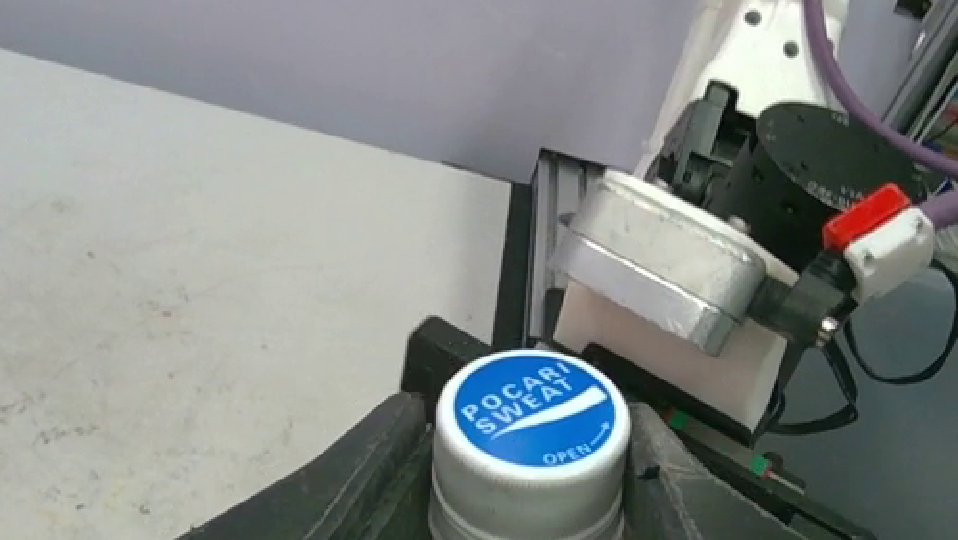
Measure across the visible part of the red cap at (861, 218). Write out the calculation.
Real size ≈ 2.4 cm
Endpoints: (824, 243), (901, 192)
Apparent size = √((901 - 824)² + (243 - 192)²) = 92 px
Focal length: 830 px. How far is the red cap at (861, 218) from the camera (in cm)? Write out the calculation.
Depth = focal length × real size / apparent size = 830 × 2.4 / 92 = 21.7 cm
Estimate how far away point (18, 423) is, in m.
0.456
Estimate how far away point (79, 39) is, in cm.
74.1
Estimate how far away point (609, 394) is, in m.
0.128
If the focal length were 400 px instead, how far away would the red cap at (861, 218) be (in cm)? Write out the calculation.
Depth = focal length × real size / apparent size = 400 × 2.4 / 92 = 10.4 cm
